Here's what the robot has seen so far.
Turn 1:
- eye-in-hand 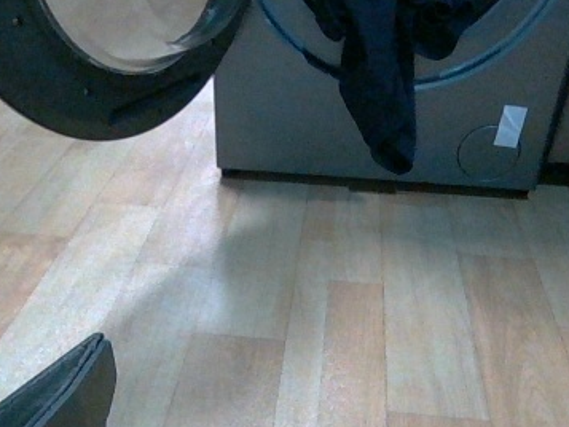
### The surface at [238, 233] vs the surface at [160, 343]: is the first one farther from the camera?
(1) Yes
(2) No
1

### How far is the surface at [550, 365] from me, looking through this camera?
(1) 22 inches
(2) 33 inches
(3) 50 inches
2

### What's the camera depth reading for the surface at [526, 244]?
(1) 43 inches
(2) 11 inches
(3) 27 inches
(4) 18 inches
1

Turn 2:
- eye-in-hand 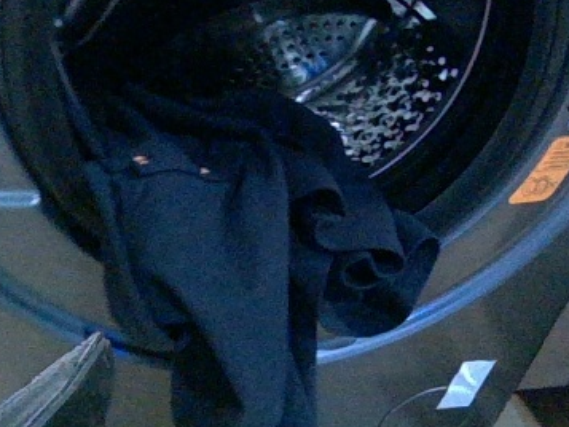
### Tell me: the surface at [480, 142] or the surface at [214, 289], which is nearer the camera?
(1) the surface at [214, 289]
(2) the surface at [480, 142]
1

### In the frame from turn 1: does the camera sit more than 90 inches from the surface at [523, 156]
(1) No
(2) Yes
1

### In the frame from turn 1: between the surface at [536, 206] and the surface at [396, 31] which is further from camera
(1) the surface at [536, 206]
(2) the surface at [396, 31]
1

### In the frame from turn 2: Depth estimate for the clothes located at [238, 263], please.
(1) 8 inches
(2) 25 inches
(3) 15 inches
3

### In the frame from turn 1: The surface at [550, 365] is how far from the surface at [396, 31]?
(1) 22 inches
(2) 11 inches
1

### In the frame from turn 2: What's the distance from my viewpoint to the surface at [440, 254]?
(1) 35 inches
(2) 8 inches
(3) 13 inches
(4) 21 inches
4

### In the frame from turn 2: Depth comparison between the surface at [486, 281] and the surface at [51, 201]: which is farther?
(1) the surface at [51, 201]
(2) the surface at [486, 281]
2

